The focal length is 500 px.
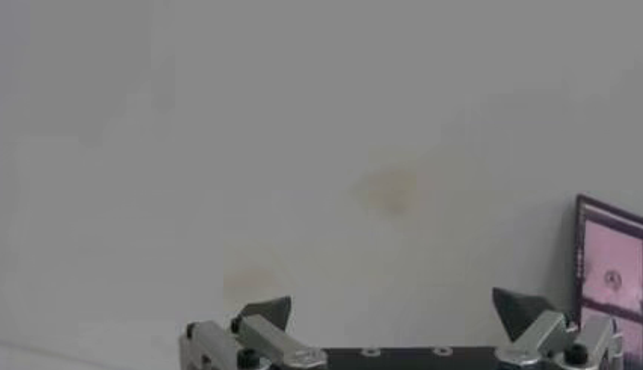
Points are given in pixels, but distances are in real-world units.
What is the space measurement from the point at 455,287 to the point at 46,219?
1.784ft

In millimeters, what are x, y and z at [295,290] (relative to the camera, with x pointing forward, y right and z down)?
(675, -33, 142)

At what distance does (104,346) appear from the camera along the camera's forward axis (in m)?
0.640

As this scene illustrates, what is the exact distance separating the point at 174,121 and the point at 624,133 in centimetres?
68.9

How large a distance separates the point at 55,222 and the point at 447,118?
53.7 centimetres

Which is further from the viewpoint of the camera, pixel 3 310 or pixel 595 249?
pixel 595 249

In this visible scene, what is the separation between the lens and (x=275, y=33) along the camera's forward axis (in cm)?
69.1

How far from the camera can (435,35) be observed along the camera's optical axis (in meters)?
0.724

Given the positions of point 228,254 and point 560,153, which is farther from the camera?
point 560,153

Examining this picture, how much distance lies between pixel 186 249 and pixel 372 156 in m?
0.277

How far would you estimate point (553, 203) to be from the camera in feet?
2.420

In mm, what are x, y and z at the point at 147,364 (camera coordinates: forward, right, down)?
(645, -216, 225)

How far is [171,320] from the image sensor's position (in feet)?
2.138

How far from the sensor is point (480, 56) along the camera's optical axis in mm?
732

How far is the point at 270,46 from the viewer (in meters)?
0.690

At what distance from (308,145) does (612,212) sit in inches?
19.04

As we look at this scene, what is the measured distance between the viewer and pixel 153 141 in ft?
2.177

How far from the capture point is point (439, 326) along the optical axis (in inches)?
27.52

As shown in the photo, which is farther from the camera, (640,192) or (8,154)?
(640,192)

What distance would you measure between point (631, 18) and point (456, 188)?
1.399ft

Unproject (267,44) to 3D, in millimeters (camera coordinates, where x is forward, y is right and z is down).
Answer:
(689, -71, -191)
